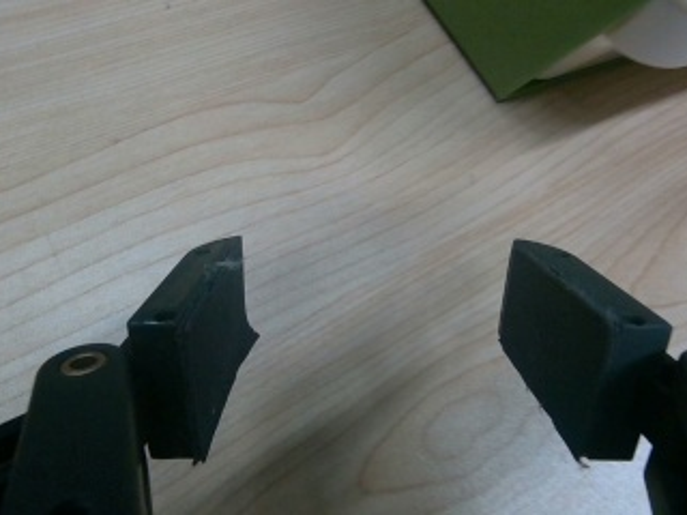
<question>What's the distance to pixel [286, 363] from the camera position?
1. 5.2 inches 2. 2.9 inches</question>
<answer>1. 5.2 inches</answer>
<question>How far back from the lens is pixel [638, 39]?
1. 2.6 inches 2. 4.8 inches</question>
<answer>2. 4.8 inches</answer>
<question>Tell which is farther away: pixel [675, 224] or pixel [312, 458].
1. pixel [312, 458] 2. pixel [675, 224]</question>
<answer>2. pixel [675, 224]</answer>
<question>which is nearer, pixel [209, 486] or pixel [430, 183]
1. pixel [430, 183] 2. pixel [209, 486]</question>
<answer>2. pixel [209, 486]</answer>
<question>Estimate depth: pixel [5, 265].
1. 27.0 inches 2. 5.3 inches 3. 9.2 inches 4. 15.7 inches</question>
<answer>2. 5.3 inches</answer>
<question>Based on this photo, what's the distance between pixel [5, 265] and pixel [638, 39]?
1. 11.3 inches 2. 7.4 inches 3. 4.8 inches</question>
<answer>2. 7.4 inches</answer>
